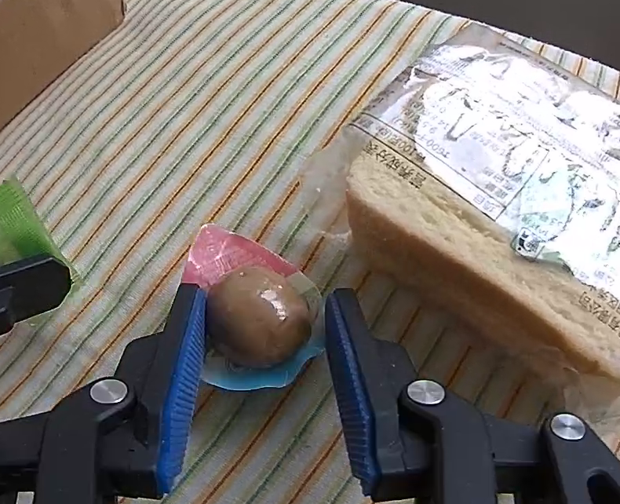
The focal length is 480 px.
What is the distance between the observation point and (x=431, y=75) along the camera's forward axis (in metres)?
0.13

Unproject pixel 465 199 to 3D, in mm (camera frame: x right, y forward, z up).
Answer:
(40, 120, 13)

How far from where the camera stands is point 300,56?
199mm

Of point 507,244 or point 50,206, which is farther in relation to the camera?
point 50,206

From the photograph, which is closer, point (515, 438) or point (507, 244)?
point (515, 438)

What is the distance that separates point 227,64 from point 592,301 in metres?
0.17

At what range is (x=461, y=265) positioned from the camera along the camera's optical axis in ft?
0.38

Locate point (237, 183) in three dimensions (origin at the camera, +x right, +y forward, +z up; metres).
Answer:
(-0.026, 0.172, 0.025)

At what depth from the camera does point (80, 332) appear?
151 millimetres

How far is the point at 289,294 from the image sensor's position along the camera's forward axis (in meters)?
0.12

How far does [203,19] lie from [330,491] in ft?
0.72

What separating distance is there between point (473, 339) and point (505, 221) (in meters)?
0.04

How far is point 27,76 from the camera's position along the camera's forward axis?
0.20m

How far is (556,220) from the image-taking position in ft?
0.36

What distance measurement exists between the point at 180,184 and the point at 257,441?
98 mm

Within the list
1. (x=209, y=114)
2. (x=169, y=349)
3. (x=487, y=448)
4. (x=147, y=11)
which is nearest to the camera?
(x=487, y=448)

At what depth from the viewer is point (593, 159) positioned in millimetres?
114

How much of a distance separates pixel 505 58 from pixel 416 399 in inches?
4.19

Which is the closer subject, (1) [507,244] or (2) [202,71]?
(1) [507,244]

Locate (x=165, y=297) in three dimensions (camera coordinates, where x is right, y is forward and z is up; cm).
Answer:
(-4.7, 15.4, -1.6)

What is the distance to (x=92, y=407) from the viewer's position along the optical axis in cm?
7.4

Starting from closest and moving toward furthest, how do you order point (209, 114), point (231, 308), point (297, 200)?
point (231, 308)
point (297, 200)
point (209, 114)

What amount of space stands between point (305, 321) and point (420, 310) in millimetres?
38
